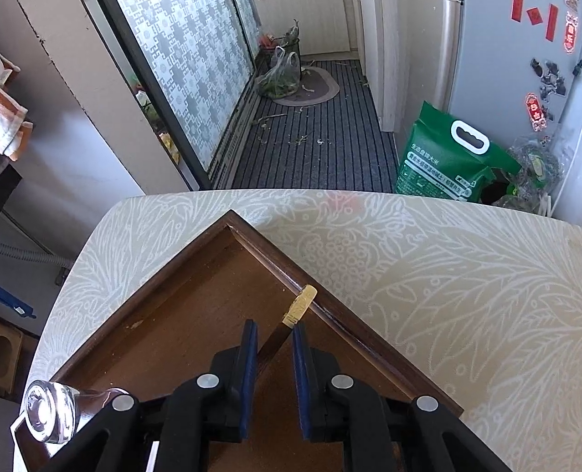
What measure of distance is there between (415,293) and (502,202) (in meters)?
0.57

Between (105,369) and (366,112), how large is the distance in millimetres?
1353

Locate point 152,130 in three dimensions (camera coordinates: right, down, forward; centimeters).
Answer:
(-31.1, -24.8, 55.2)

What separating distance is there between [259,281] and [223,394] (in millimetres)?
98

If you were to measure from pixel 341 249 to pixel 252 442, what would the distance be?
130mm

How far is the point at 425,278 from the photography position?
0.16 m

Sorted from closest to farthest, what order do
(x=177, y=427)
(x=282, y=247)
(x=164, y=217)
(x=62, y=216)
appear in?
(x=177, y=427) < (x=282, y=247) < (x=164, y=217) < (x=62, y=216)

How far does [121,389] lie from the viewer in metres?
0.14

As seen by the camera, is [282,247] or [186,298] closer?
[186,298]

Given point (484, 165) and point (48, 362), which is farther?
point (484, 165)

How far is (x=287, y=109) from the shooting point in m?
1.31

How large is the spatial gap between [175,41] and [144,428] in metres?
0.93

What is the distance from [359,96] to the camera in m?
1.30

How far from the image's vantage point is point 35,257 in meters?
0.68

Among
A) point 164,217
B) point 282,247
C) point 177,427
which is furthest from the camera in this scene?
point 164,217

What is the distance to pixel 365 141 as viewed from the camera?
1091 mm

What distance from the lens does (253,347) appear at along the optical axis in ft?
0.31

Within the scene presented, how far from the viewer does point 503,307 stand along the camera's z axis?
0.14 metres

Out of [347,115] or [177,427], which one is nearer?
[177,427]

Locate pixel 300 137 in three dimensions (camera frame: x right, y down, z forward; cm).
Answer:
(4.4, -42.5, 115.7)

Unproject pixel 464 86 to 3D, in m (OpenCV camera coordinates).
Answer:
(0.389, -0.338, 0.469)

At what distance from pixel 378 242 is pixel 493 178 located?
551 millimetres

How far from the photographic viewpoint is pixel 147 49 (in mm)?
536
